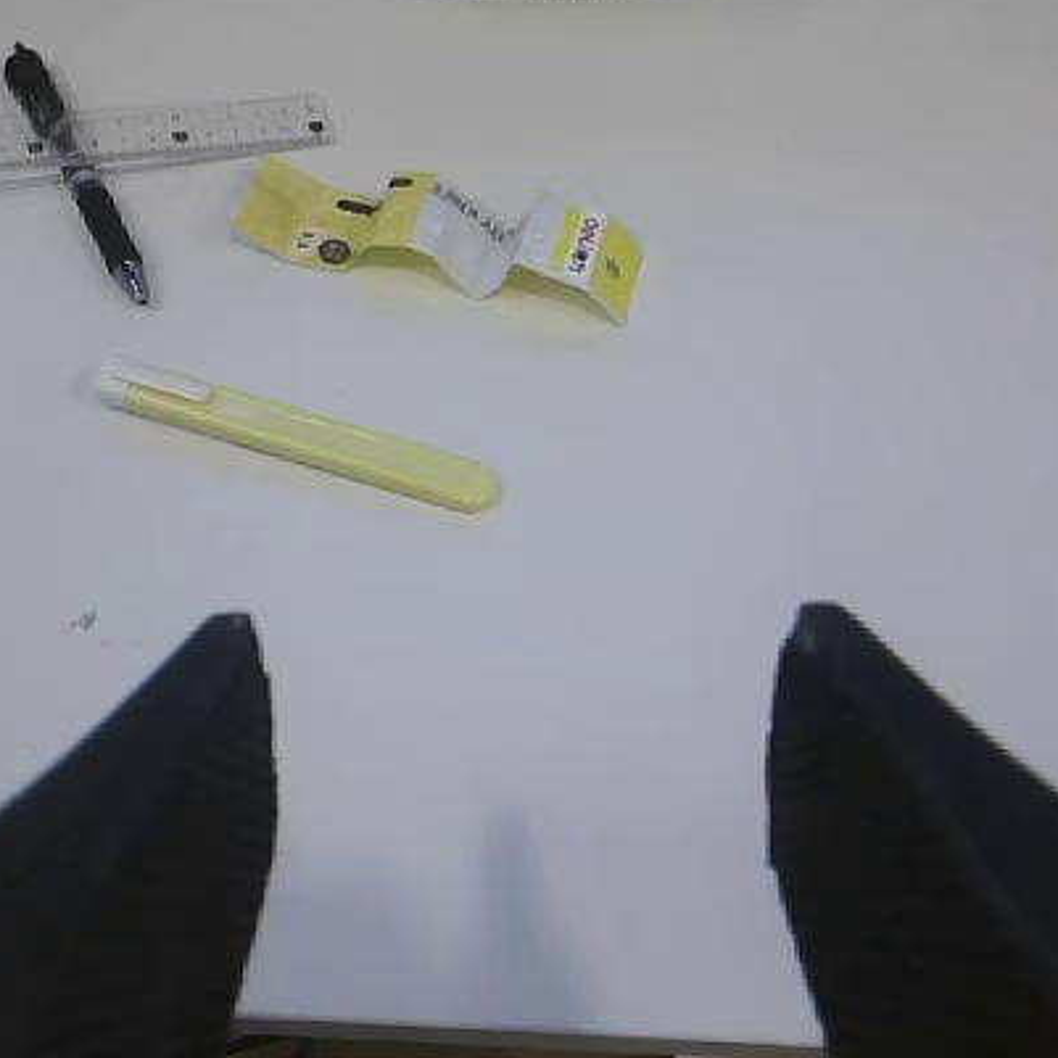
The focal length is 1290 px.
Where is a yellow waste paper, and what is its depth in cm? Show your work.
Position in the image: (302, 220)
Edge pixels: (245, 197), (640, 270)
Apparent size = sqrt((640 - 245)^2 + (270 - 197)^2) = 402 px
True size: about 14.0 cm
Distance = focal length * true size / apparent size = 1290 * 14.0 / 402 = 44.9 cm
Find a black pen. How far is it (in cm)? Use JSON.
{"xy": [32, 88], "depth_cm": 48.3}
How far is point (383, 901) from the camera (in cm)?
31.7
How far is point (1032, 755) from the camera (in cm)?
34.7
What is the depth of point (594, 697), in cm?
35.2
